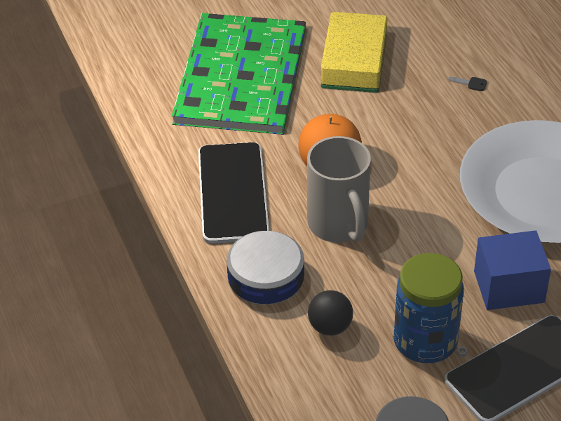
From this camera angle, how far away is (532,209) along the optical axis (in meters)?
1.67

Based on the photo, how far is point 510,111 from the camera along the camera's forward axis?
179.6cm

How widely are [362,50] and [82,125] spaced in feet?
3.97

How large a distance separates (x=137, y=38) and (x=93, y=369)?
786 millimetres

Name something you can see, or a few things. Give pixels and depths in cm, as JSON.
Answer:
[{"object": "phone", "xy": [232, 191], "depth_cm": 169.5}, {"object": "sponge", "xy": [354, 52], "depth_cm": 182.4}]

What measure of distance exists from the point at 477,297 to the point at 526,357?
0.328 ft

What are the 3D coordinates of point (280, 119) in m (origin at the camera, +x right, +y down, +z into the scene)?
(0.000, -0.111, 1.770)

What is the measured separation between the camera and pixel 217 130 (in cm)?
177.9

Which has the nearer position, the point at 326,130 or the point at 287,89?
the point at 326,130

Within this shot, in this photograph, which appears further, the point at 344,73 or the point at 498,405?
the point at 344,73

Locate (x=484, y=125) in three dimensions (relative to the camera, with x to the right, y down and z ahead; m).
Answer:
(0.250, -0.105, 1.780)

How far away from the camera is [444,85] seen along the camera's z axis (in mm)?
1832

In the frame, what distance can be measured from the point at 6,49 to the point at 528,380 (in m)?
1.88

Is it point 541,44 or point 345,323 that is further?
point 541,44

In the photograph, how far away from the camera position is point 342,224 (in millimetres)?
1626

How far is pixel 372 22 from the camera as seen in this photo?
1.86 metres

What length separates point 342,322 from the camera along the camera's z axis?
1.53m

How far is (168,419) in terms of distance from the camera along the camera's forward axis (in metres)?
2.42
